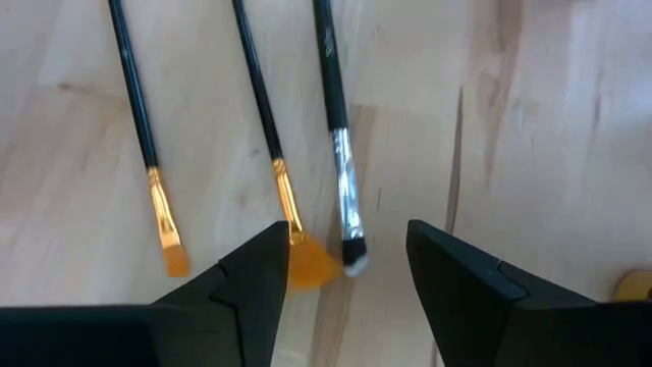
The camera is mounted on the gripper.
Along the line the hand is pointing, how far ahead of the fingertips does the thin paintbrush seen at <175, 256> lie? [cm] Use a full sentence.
The approach-axis offset between the TCP and the thin paintbrush seen at <175, 256> is 1.1 centimeters.

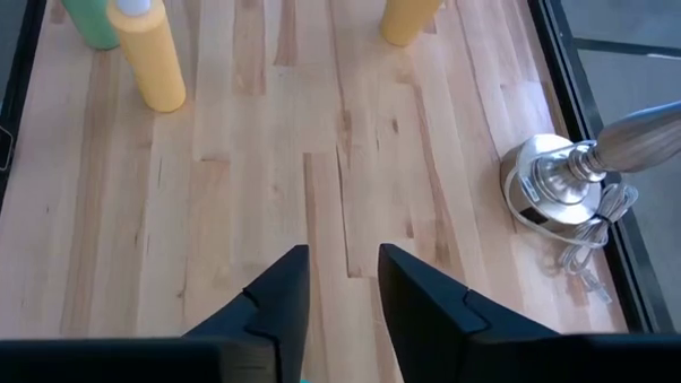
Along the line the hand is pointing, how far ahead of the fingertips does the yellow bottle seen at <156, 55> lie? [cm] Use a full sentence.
The approach-axis offset between the TCP and the yellow bottle seen at <156, 55> is 28.4 centimeters.

